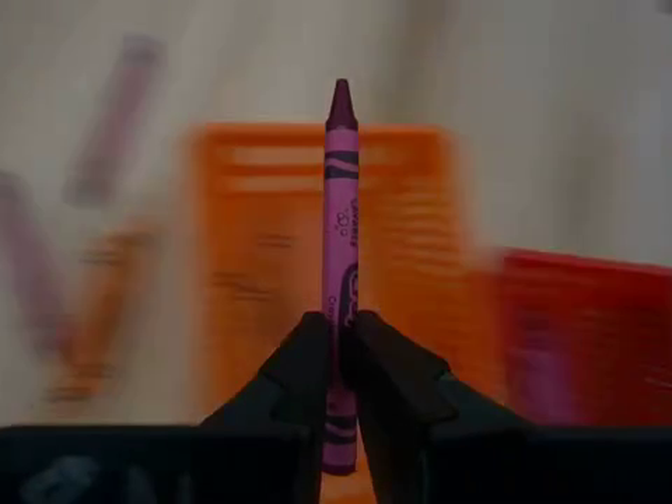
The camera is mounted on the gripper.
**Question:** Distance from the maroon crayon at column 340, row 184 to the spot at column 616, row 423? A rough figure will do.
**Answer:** About 24 cm.

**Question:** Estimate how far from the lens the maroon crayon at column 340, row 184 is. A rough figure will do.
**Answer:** The camera is 10 cm from the maroon crayon at column 340, row 184.

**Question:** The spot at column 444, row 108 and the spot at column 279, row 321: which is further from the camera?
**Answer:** The farther one is the spot at column 444, row 108.

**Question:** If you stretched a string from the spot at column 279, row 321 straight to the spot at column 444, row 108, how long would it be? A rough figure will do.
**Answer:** Roughly 16 cm.

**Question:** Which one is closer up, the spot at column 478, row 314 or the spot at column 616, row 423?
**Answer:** Looks like the spot at column 478, row 314.

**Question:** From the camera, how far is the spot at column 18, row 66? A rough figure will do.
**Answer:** That's 21 cm.

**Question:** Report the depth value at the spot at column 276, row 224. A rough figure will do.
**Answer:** 23 cm, roughly.

